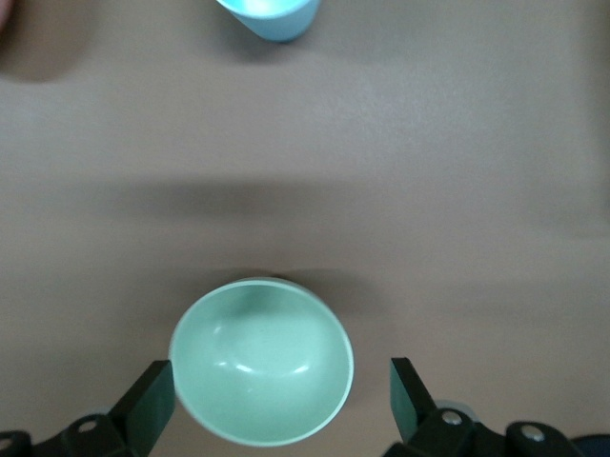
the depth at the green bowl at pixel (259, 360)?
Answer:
317 mm
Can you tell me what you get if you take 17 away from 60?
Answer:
Taking 17 away from 60 leaves 43.
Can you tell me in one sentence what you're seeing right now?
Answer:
A mint-green bowl sits near my two dark gripper fingers on a greyish-beige surface, with part of a light blue cup at the top edge and a sliver of something pinkish in the top left corner.
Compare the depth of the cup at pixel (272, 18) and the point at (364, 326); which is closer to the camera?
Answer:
the cup at pixel (272, 18)
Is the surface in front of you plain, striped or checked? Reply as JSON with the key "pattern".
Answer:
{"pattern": "plain"}
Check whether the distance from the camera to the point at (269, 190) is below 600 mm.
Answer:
yes
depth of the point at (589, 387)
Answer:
318 mm
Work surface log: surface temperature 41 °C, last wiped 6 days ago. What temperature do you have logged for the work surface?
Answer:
41 °C
